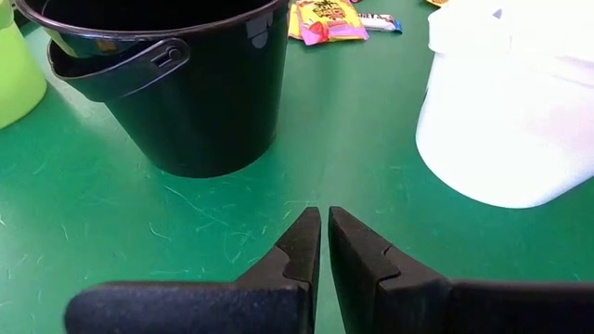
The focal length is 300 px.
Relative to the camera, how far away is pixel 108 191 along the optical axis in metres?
0.209

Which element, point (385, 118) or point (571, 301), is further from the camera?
point (385, 118)

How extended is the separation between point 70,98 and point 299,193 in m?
0.232

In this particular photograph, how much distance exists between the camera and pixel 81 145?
0.235 m

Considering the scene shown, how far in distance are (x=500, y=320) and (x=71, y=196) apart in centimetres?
24.8

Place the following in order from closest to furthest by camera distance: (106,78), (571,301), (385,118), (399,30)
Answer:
(571,301) → (106,78) → (385,118) → (399,30)

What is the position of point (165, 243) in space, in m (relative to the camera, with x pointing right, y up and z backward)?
(-0.083, -0.045, -0.186)

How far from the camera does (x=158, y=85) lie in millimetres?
143

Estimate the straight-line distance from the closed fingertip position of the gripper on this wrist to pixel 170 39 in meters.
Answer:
0.097

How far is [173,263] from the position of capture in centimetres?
17.8

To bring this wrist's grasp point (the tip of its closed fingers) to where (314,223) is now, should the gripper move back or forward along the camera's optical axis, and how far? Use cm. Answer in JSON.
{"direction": "back", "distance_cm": 2.0}

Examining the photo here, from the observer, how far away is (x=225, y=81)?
15.6 cm

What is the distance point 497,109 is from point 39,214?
28.5 centimetres

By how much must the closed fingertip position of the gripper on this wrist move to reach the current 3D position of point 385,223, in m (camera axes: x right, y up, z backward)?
(0.048, -0.016, -0.091)

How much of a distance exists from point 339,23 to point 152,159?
25.1cm

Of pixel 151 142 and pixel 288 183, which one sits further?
pixel 288 183

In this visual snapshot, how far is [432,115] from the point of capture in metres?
0.205

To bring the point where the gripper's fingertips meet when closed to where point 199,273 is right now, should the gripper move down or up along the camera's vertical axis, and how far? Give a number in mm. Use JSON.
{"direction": "down", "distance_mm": 41}

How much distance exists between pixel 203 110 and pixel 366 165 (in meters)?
0.126

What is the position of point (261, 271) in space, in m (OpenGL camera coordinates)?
(-0.008, -0.021, -0.061)

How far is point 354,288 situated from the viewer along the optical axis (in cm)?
7.3

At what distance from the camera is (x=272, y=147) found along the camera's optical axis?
0.782 feet

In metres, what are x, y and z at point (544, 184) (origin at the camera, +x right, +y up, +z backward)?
(0.147, -0.008, -0.179)

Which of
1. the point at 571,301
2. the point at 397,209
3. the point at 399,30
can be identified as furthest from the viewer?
the point at 399,30

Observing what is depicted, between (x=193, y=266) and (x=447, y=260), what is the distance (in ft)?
0.507

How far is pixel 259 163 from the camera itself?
0.749 feet

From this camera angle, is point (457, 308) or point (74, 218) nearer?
point (457, 308)
